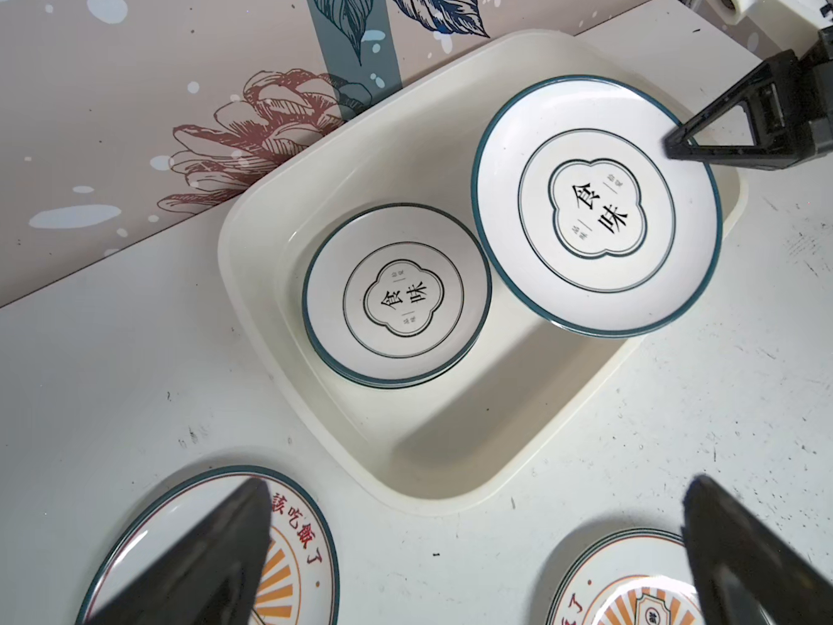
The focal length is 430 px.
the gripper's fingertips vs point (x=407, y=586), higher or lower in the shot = higher
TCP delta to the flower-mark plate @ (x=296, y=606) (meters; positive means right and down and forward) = [-0.131, 0.272, 0.112]
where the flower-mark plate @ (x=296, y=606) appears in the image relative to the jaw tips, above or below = below
